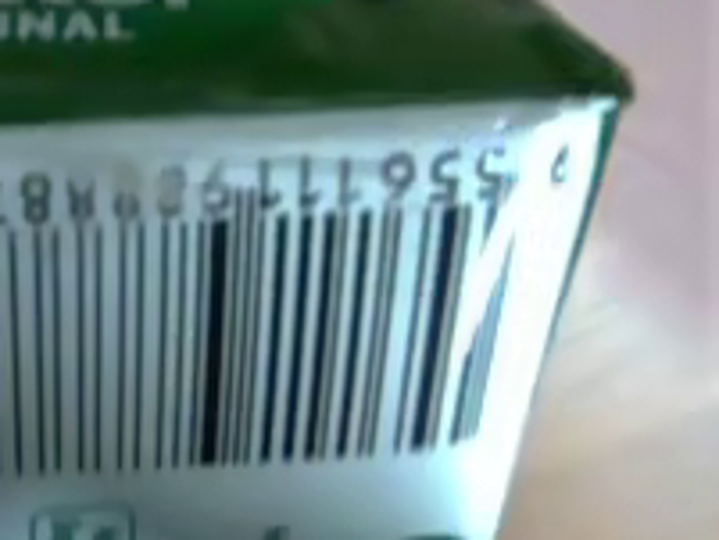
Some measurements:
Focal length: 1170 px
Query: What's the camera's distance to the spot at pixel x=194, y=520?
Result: 6.2 cm.
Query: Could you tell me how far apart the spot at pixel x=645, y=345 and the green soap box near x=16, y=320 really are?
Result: 28.5 cm.
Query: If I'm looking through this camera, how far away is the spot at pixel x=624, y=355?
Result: 32.2 cm.
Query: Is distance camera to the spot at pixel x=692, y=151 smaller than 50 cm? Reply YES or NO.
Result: YES.
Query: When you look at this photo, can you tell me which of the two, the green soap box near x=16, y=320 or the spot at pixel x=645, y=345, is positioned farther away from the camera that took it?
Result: The spot at pixel x=645, y=345.
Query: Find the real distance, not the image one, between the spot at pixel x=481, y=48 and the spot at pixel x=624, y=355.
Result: 27.2 cm.
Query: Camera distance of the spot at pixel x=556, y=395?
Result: 32.0 cm.
